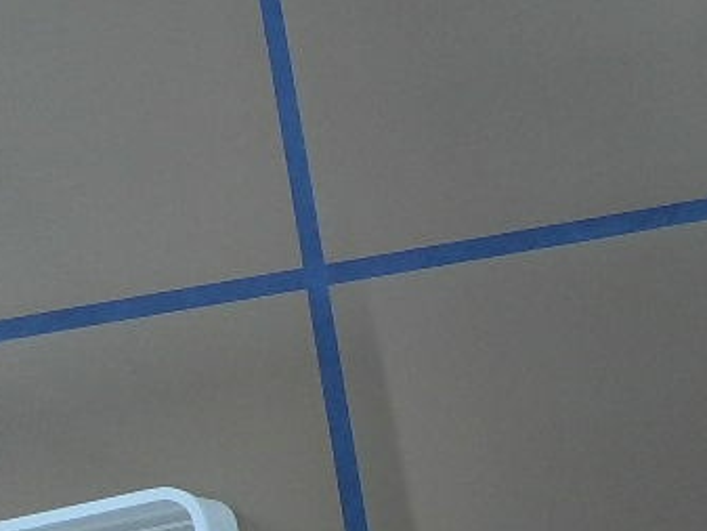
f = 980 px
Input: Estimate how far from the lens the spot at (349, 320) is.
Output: 44.1 centimeters.
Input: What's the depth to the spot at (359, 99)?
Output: 45.9 centimeters.
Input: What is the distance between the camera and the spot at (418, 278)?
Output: 44.3 centimeters.
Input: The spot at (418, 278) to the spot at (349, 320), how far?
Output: 3.7 centimeters.
